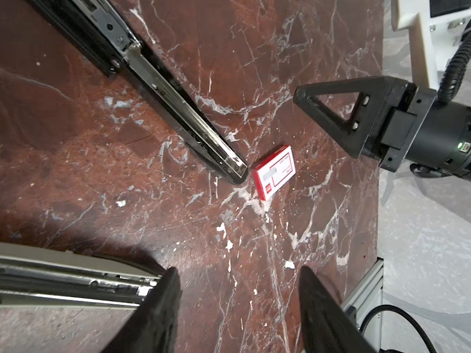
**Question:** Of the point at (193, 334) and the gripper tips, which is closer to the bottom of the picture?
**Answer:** the point at (193, 334)

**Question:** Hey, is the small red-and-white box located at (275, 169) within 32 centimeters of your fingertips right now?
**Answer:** yes

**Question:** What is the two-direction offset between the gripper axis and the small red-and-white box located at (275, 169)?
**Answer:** 4.9 centimeters right / 6.2 centimeters down

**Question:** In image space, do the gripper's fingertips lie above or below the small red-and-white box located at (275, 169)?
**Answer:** below

